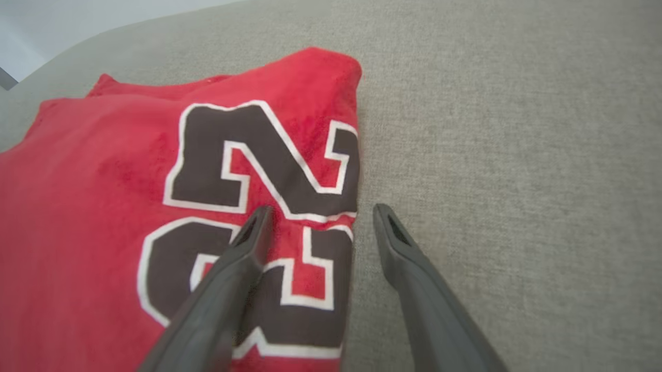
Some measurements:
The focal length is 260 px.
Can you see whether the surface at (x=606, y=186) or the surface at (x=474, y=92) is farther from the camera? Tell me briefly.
It would be the surface at (x=474, y=92).
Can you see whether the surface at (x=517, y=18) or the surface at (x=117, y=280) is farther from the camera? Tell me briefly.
It would be the surface at (x=517, y=18).
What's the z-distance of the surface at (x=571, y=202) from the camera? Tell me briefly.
It's about 9.3 cm away.
